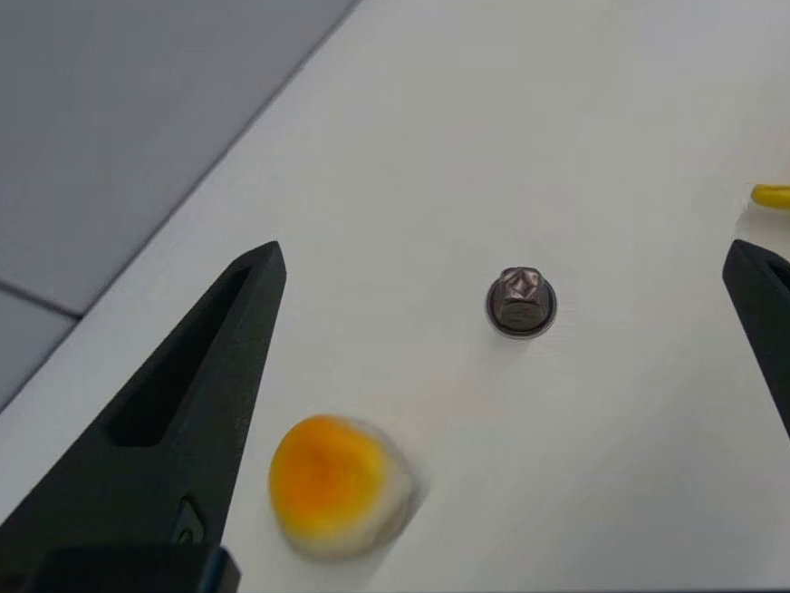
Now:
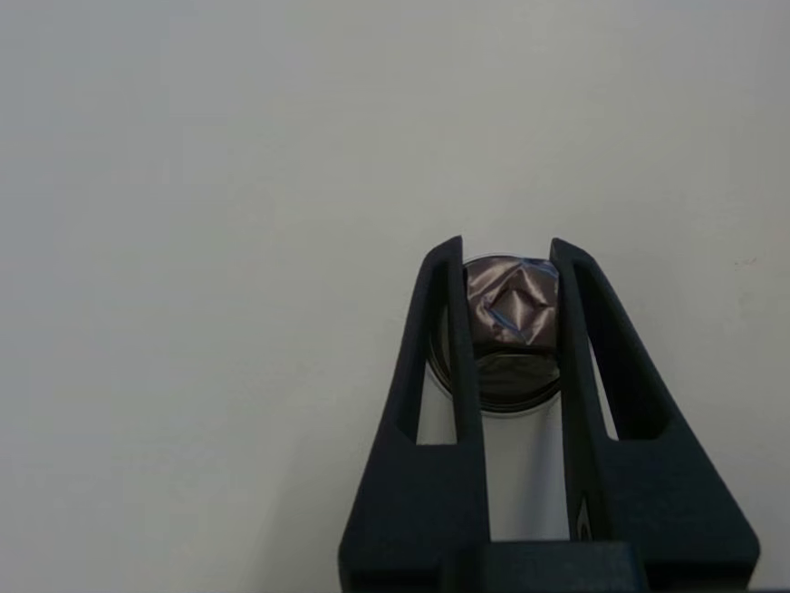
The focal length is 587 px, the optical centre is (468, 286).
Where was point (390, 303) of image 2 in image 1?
[476, 287]
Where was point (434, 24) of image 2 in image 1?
[529, 167]
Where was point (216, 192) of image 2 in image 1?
[413, 224]
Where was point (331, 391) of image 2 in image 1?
[441, 318]
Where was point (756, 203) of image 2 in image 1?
[660, 281]
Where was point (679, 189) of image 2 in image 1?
[624, 266]
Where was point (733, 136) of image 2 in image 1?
[659, 247]
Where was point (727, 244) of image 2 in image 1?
[639, 296]
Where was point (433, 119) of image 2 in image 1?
[516, 211]
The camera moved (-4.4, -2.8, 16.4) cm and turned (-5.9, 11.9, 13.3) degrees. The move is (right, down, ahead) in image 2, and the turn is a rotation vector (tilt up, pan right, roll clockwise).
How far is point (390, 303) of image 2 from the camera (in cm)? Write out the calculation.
In image 1: (476, 287)
Lens distortion: small
Without the rotation = (476, 287) rotated by (5.9, -11.9, -13.3) degrees = (346, 239)
Disparity in y = 239 - 303 = -64 px
Pixels from centre = 239 - 286 = -47 px
Depth = (focal length * move down - pixels from centre * move ahead) / disparity = (587 * (-2.8) - (-47) * 16.4) / (-64) = (-1643.6 - (-770.8)) / (-64) = -872.8 / (-64) = 13.6 cm
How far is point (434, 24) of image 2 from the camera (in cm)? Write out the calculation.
In image 1: (529, 167)
Lens distortion: small
Without the rotation = (529, 167) rotated by (5.9, -11.9, -13.3) degrees = (370, 105)
Disparity in y = 105 - 24 = 81 px
Pixels from centre = 105 - 286 = -181 px
Depth = (focal length * move down - pixels from centre * move ahead) / disparity = (587 * (-2.8) - (-181) * 16.4) / 81 = (-1643.6 - (-2968.4)) / 81 = 1324.8 / 81 = 16.4 cm
